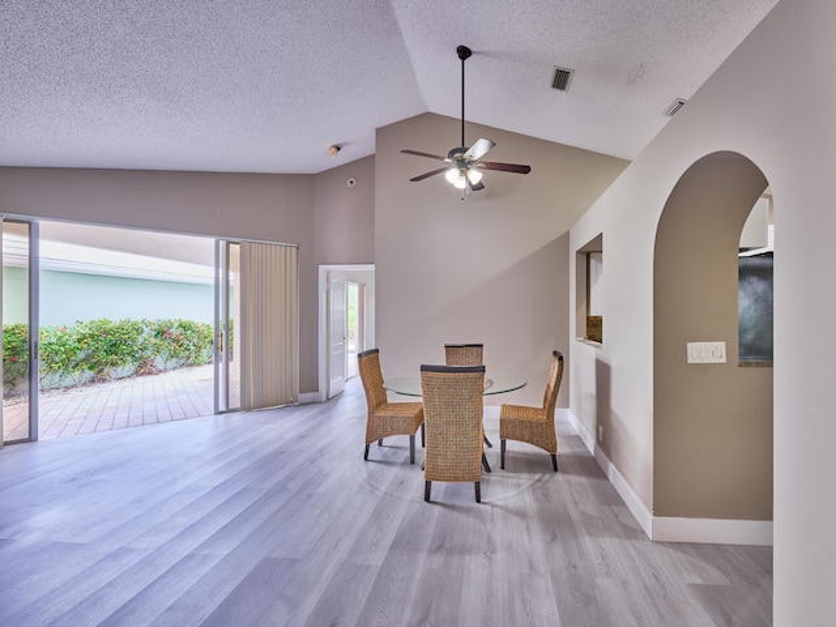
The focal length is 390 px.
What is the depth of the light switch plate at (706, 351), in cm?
218.2
